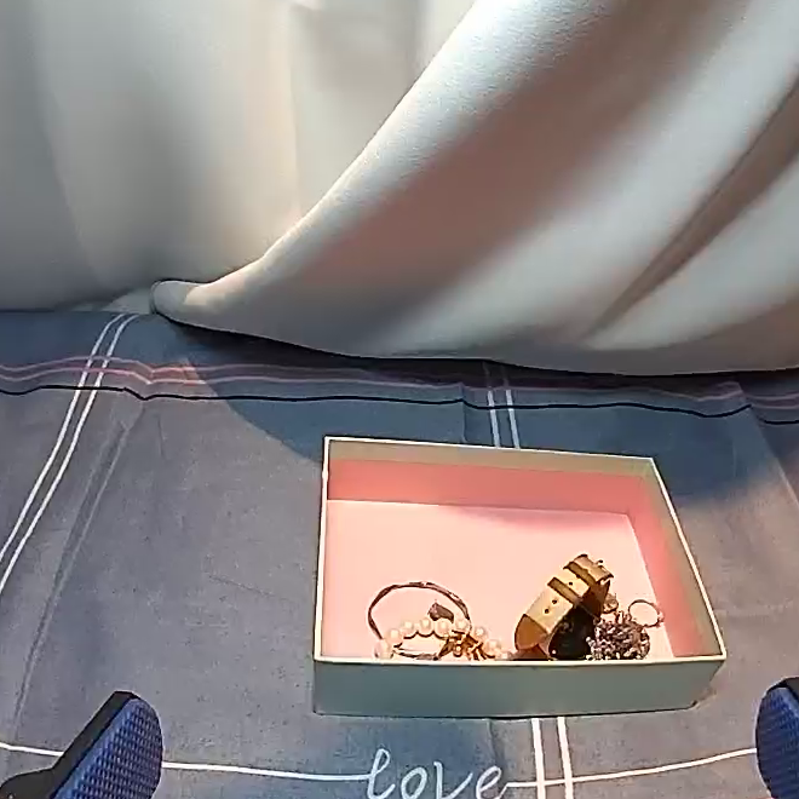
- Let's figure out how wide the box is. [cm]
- 21.1 centimetres
